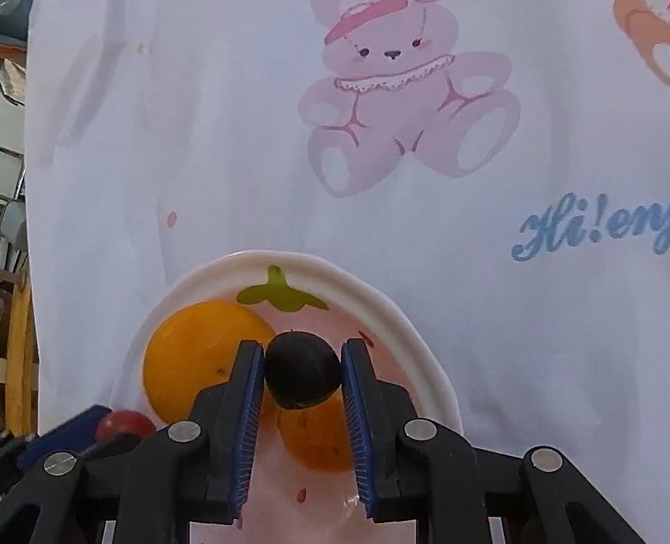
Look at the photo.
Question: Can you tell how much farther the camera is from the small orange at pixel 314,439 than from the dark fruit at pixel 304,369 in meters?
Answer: 0.028 meters

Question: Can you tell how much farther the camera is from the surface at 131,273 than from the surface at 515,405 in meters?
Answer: 0.114 meters

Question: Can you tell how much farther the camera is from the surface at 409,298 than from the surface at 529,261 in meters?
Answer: 0.025 meters

